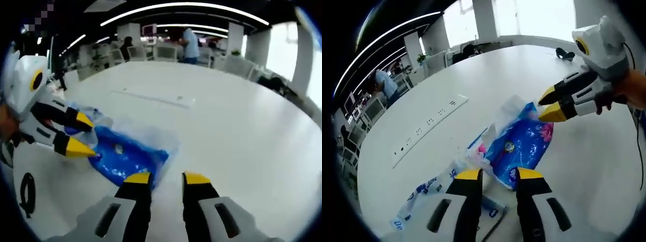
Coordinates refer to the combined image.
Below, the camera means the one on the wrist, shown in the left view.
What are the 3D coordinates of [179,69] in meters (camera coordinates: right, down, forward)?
(0.103, -0.300, 0.586)

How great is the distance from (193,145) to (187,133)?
0.102 ft

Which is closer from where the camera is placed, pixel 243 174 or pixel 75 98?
pixel 243 174

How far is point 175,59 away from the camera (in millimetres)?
2053

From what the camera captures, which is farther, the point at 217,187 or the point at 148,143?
the point at 148,143

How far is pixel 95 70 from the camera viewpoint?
3.703 meters

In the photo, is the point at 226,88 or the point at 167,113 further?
the point at 226,88

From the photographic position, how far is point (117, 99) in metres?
0.316

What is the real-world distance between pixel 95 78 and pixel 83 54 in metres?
5.361

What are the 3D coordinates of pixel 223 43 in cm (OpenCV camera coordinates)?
(285.7, -370.0, 362.5)

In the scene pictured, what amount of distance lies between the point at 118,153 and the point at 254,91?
0.634 meters

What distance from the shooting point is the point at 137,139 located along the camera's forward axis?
19.6 cm

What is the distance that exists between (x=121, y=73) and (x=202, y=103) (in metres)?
0.493

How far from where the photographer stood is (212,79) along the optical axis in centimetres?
46.3

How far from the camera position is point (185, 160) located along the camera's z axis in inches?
6.26

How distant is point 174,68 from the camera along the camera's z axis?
603 millimetres

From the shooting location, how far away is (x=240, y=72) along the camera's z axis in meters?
1.129
